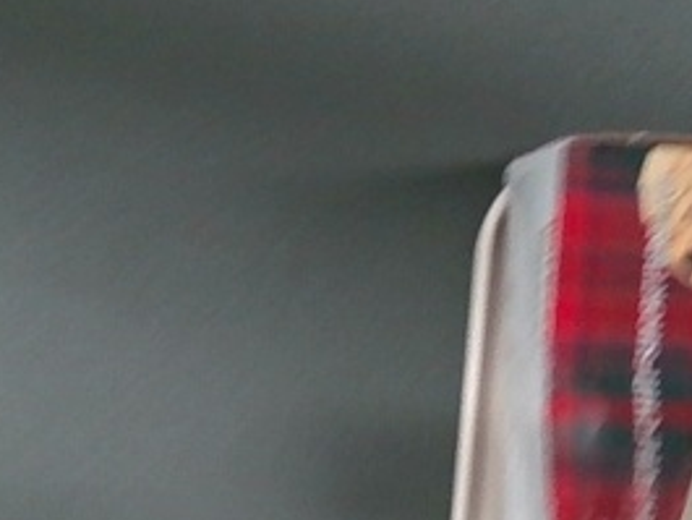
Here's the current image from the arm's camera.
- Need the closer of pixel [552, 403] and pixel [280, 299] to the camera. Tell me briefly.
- Pretty sure it's pixel [552, 403].
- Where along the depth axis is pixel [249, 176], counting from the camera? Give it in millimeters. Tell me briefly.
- Looks like 296 millimetres.
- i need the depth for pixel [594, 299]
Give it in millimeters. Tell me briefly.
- Approximately 195 millimetres.
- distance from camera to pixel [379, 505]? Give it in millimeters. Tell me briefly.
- Estimated at 288 millimetres.
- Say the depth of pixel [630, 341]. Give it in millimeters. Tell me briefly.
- Close to 193 millimetres.
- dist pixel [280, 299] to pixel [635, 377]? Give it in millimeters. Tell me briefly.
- I get 125 millimetres.
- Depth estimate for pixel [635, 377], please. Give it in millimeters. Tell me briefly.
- 192 millimetres.
